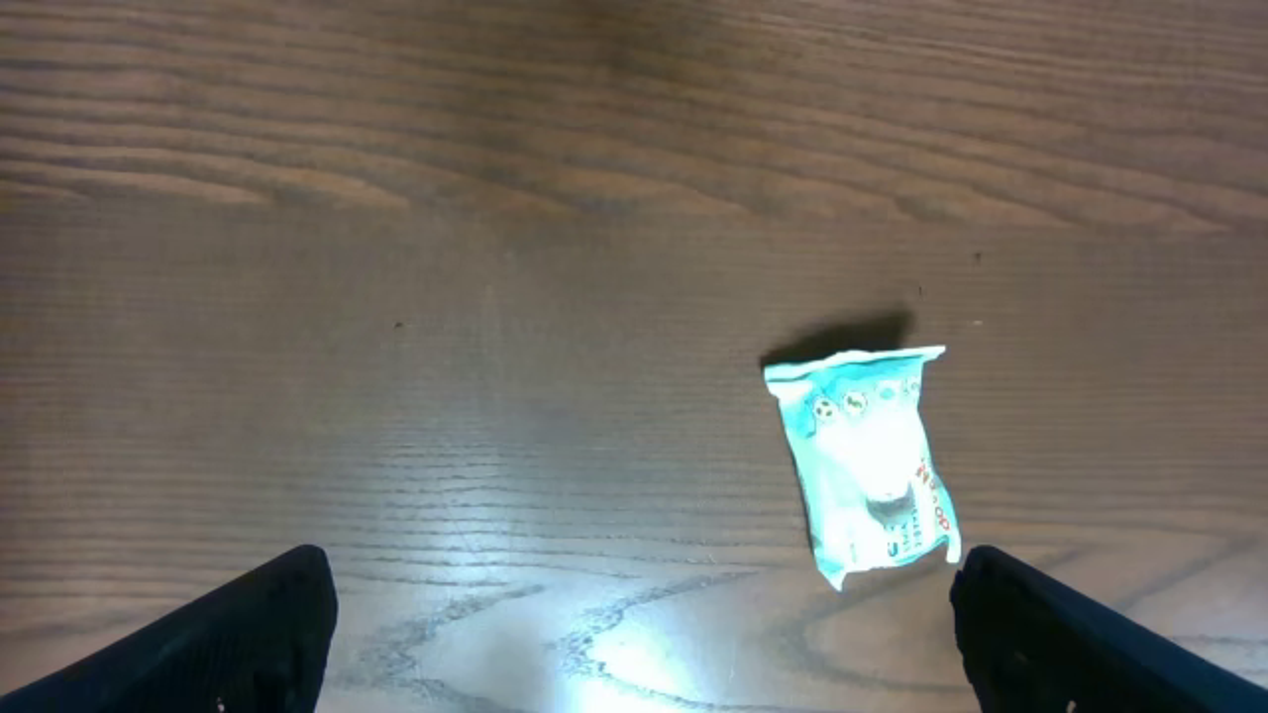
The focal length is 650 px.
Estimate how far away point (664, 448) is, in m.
0.321
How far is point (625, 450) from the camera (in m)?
0.318
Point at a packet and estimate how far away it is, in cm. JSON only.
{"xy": [878, 502], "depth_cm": 31.9}
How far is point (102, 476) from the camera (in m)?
0.283
